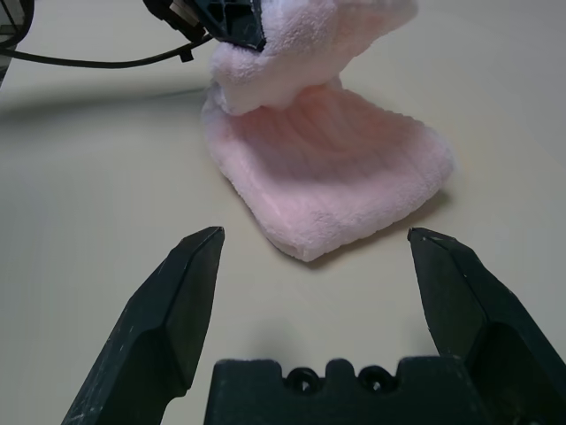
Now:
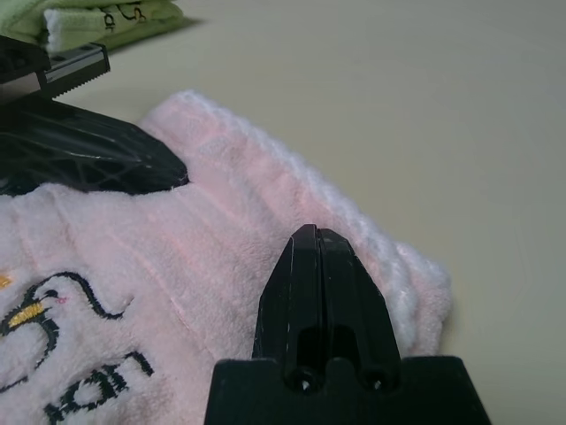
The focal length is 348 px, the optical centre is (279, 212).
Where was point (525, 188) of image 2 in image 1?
[537, 171]
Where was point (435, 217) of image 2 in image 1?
[465, 168]
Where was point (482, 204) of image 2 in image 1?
[500, 171]
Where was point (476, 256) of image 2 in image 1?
[481, 191]
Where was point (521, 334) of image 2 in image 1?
[488, 227]
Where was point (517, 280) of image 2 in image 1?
[501, 208]
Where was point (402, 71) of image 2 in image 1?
[486, 86]
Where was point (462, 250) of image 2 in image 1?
[474, 186]
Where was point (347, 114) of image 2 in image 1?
[430, 103]
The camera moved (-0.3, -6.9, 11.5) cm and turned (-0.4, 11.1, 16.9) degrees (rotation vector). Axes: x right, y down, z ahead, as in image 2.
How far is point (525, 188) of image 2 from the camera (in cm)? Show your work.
In image 1: (537, 171)
Lens distortion: small
Corrected for the turn = (537, 171) rotated by (0.4, -11.1, -16.9) degrees = (426, 117)
Shift in x = 426 - 525 = -99 px
Pixels from centre = 426 - 279 = 147 px
Depth = (focal length * move right - pixels from centre * move ahead) / shift = (348 * (-0.3) - 147 * 11.5) / (-99) = (-104.4 - 1690.5) / (-99) = -1794.9 / (-99) = 18.1 cm
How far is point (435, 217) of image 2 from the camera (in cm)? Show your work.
In image 1: (465, 168)
Lens distortion: small
Corrected for the turn = (465, 168) rotated by (0.4, -11.1, -16.9) degrees = (368, 130)
Shift in y = 130 - 217 = -87 px
Pixels from centre = 130 - 212 = -82 px
Depth = (focal length * move down - pixels from centre * move ahead) / shift = (348 * (-6.9) - (-82) * 11.5) / (-87) = (-2401.2 - (-943)) / (-87) = -1458.2 / (-87) = 16.8 cm
